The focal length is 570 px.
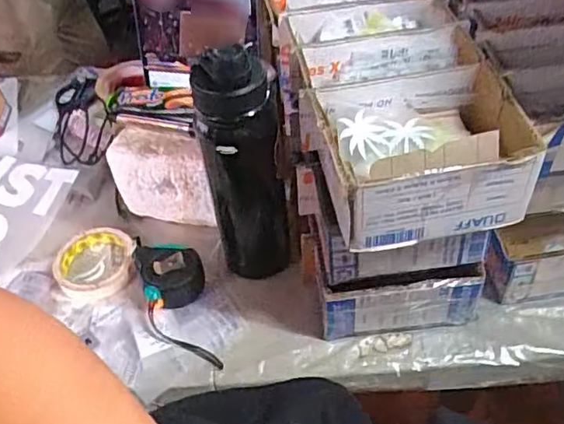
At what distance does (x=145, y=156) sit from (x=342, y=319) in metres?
0.289

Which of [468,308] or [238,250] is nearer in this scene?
[468,308]

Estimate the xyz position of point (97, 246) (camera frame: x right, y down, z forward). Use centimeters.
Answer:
(-22.9, 4.2, 70.9)

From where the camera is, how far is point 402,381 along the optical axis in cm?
57.4

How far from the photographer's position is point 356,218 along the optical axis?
0.443 metres

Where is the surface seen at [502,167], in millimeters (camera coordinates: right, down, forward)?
(165, -33, 424)

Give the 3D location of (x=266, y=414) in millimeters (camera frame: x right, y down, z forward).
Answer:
(-11, 139, 393)

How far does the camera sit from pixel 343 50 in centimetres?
56.2

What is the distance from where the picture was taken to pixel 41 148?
2.809 ft

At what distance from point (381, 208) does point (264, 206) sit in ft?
0.780

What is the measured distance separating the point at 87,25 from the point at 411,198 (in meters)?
1.473

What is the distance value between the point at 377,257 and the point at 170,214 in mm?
297

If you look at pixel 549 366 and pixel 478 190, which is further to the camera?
pixel 549 366

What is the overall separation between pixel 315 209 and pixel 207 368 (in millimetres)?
195

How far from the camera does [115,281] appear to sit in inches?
26.31

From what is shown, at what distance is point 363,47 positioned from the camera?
55.1 centimetres

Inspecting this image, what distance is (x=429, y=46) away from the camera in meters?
0.543

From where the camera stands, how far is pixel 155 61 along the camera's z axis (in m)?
0.734

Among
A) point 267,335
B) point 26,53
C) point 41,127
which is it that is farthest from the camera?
point 26,53

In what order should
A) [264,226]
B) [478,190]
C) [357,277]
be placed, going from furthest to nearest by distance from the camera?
1. [264,226]
2. [357,277]
3. [478,190]

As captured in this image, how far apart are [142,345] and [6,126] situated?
49.4 cm

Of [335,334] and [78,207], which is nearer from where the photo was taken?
[335,334]

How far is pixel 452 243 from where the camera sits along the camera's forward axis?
0.513 meters
